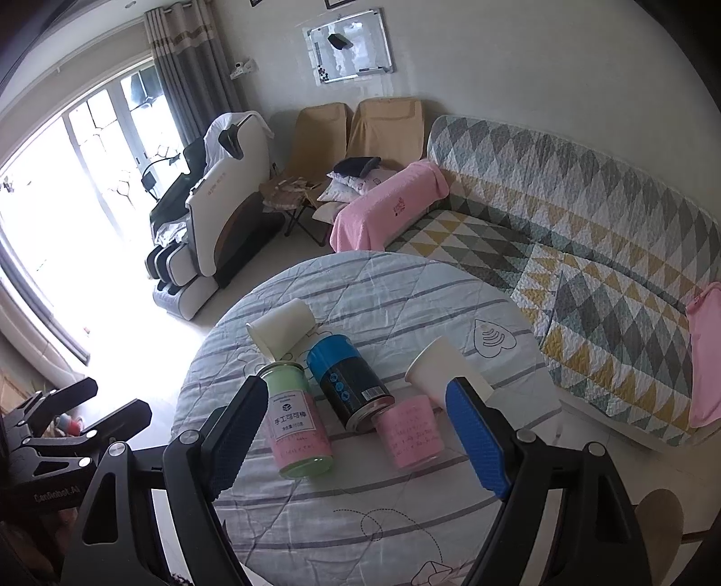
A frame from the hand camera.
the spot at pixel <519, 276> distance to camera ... 87.6 centimeters
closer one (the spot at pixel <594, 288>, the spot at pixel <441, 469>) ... the spot at pixel <441, 469>
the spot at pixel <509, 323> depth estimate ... 36.8 centimeters
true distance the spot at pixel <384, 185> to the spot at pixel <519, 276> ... 64.3 centimeters
